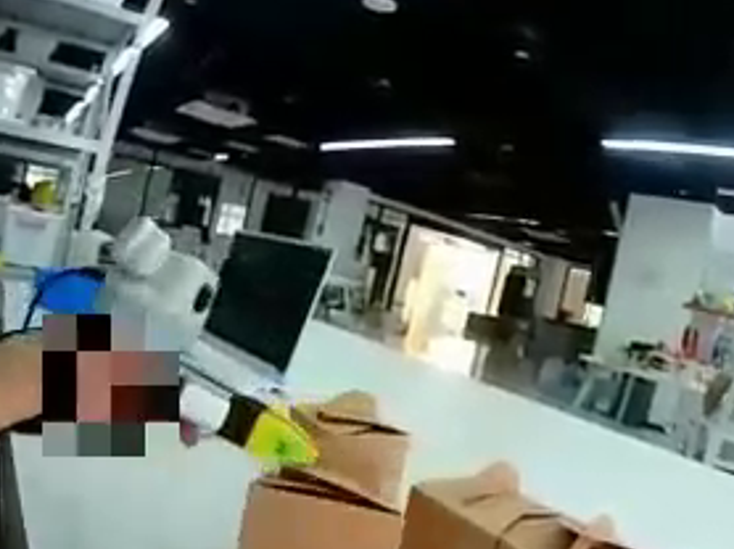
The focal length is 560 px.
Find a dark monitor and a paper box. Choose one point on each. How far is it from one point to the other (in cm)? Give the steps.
Dark monitor: at (273, 275), depth ≈ 98.8 cm
Paper box: at (320, 539), depth ≈ 30.4 cm
Offset in the image plane ≈ 32.0 cm
Depth offset = 98.8 - 30.4 = 68.4 cm
Straight-line distance = sqrt(offset in the image plane^2 + depth offset^2) = sqrt(32.0^2 + 68.4^2) = 75.5 cm
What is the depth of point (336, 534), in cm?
30.5
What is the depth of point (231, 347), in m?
0.992
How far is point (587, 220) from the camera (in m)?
5.129
